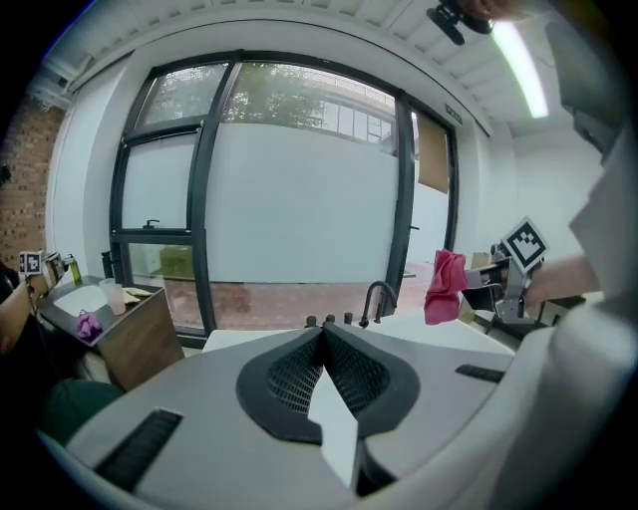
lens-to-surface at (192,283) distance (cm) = 96
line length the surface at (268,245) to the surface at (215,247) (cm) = 39
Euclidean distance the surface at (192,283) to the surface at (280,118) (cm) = 143
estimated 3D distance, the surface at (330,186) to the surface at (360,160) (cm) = 36
